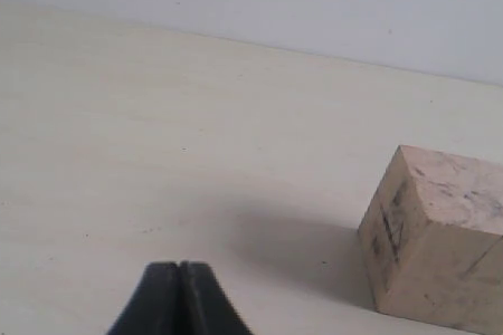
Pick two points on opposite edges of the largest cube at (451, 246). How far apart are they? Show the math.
True size ~ 10.4 cm
Edge pixels: (436, 324), (470, 158)
Size in pixels = sqrt((470 - 436)**2 + (324 - 158)**2) = 169 px
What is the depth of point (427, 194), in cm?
31.4
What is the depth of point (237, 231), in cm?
38.7
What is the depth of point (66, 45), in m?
0.598
